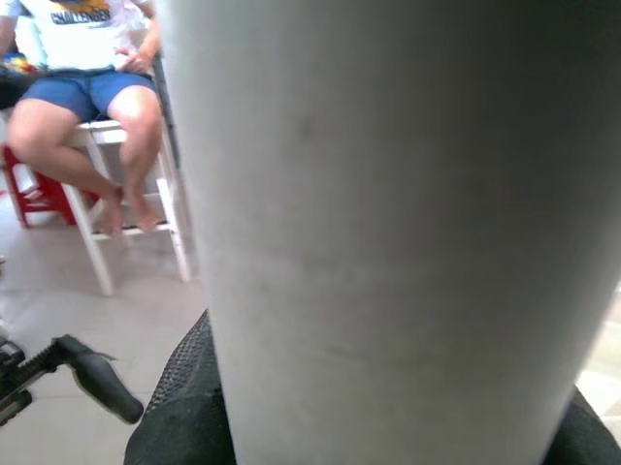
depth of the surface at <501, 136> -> The camera is 46 millimeters from the surface at <501, 136>.
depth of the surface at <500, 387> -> The camera is 59 millimeters from the surface at <500, 387>.
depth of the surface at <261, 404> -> The camera is 66 millimeters from the surface at <261, 404>.
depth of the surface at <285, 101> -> The camera is 47 millimeters from the surface at <285, 101>.
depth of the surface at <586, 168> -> The camera is 48 millimeters from the surface at <586, 168>.
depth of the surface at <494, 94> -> The camera is 45 millimeters from the surface at <494, 94>.
